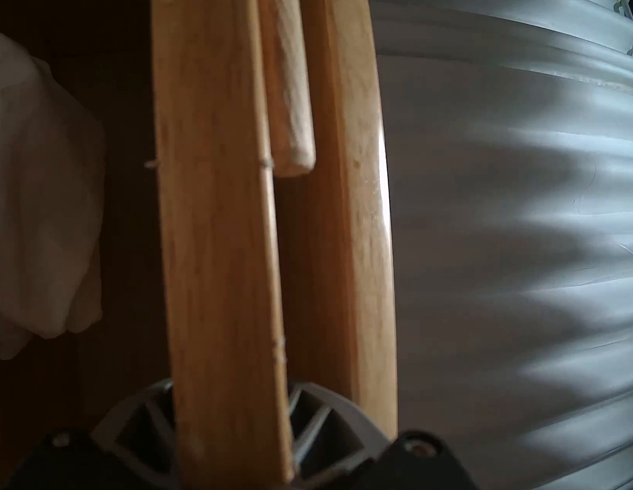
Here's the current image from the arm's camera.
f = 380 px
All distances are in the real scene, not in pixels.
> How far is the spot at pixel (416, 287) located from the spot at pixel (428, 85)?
55.9 cm
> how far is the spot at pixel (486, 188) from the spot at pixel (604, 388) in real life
84.9 cm
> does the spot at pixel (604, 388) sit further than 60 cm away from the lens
yep
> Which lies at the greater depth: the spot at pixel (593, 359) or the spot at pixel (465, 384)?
the spot at pixel (593, 359)
